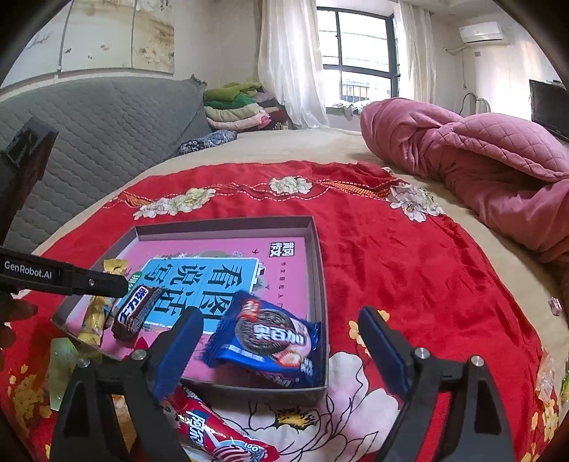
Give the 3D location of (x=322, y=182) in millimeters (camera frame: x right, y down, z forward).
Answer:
(91, -147, 467)

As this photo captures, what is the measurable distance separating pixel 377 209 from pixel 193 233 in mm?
305

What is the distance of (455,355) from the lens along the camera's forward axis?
13.0cm

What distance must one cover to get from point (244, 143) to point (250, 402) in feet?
4.01

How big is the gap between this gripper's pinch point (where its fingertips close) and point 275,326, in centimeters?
2.1

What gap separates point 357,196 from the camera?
38.8 centimetres

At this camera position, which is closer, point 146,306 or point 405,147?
point 146,306

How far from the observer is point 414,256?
24.4 cm

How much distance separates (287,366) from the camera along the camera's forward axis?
0.12 m

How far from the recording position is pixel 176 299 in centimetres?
21.1

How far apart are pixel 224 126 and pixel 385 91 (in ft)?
9.05

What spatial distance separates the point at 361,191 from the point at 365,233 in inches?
6.56

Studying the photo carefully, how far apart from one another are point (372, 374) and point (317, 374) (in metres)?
0.05

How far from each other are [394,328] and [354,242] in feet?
0.42

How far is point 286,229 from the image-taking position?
11.76 inches

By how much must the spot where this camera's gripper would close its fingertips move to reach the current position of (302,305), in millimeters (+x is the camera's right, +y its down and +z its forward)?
(18, 16, 70)

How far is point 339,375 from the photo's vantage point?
139 mm

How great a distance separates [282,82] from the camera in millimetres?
1984

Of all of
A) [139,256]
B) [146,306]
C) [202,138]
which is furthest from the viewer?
[202,138]

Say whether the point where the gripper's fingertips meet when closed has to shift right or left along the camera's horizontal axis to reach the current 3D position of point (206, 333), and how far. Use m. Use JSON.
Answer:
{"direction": "left", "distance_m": 0.069}

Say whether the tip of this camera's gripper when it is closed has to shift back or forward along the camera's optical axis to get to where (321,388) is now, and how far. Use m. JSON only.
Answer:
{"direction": "back", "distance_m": 0.024}

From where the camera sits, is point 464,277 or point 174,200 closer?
point 464,277

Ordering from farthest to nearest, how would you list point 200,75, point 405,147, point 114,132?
point 200,75 > point 114,132 > point 405,147

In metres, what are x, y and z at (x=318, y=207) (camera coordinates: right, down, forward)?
(0.064, -0.073, 0.373)

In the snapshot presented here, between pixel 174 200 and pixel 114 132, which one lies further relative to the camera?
pixel 114 132

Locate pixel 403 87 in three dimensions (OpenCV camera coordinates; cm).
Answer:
(175.1, -232.8, 214.3)

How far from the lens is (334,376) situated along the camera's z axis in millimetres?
139
